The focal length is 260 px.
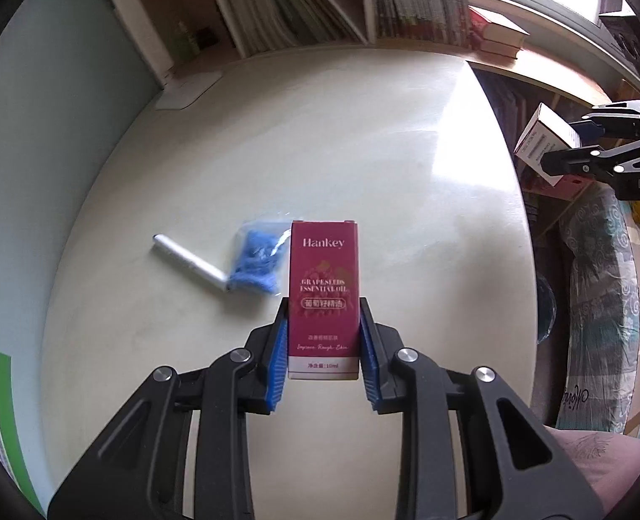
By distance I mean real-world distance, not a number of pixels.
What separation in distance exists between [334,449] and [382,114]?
0.328 m

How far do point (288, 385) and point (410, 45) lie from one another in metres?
0.561

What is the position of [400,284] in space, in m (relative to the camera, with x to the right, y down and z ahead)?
(0.060, 0.018, 0.186)

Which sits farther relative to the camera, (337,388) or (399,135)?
(399,135)

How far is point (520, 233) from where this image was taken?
0.179 meters

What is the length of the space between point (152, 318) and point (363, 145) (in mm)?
278

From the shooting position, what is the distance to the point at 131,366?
20.0cm

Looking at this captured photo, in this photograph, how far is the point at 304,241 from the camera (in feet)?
0.352

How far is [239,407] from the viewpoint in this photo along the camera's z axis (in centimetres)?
6.3

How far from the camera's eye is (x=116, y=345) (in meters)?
0.213

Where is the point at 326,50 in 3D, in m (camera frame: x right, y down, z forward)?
(0.010, -0.376, 0.355)

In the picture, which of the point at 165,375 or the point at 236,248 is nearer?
the point at 165,375

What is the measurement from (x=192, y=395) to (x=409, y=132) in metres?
0.285

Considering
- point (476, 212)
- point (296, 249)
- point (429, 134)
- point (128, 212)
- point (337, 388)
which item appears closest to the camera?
point (296, 249)

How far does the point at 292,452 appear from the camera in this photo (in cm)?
15.2

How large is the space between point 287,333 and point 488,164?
24.8 centimetres

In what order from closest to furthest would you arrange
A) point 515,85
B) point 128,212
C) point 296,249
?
point 296,249 < point 128,212 < point 515,85

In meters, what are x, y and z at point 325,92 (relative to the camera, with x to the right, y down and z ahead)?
(0.007, -0.224, 0.295)

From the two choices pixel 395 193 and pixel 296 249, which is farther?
pixel 395 193

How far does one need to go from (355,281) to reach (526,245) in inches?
7.18

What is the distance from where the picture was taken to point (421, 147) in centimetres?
23.1

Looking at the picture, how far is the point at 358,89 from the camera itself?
286 millimetres

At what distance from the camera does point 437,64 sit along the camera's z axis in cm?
29.1
